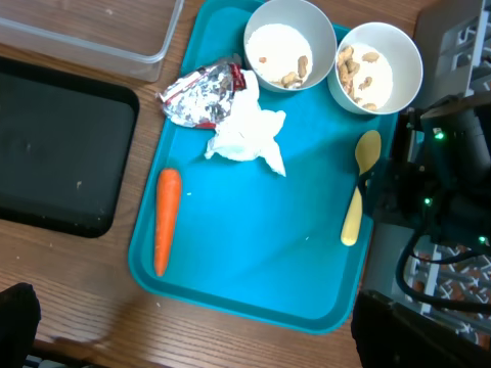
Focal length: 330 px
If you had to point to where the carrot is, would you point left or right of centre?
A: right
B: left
B

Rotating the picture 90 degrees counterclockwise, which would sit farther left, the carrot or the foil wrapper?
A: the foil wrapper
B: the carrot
A

